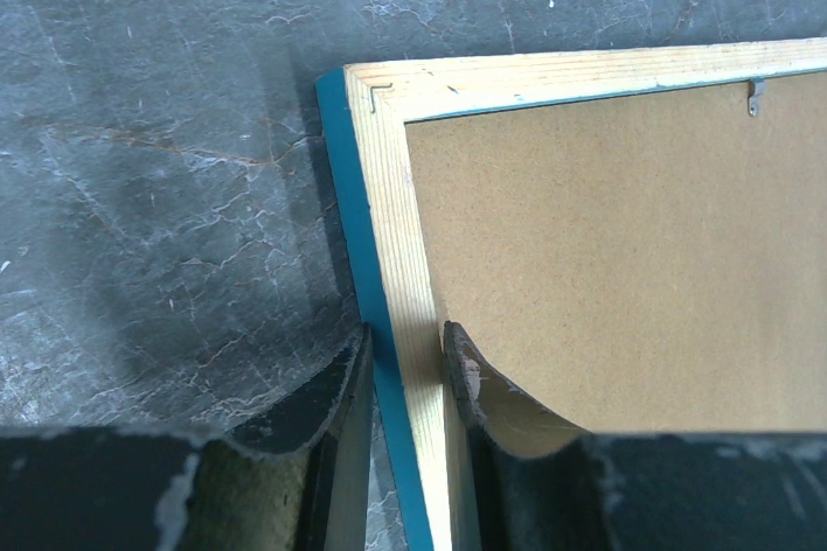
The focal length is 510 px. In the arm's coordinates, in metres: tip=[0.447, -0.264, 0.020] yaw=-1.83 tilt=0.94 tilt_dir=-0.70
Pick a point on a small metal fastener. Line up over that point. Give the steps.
Small metal fastener: at (758, 84)
Spot straight below the gripper: (407, 335)
Offset right in the picture ≈ 0.185 m
Offset up in the picture ≈ 0.099 m
Picture right, in the arm's axes = (cos(yaw), sin(yaw)) = (cos(-1.83), sin(-1.83)) = (-0.256, -0.967)
Picture up, in the arm's axes = (-sin(yaw), cos(yaw)) = (0.967, -0.256)
Move = offset right * picture right + offset up * picture up = 0.185 * (-0.256, -0.967) + 0.099 * (0.967, -0.256) = (0.048, -0.204) m
New position = tip + move = (0.447, -0.264) + (0.048, -0.204) = (0.495, -0.468) m
Distance to move = sqrt(0.048^2 + (-0.204)^2) = 0.210 m
Lined up already (within 0.02 m)? 0.210 >= 0.02, so no
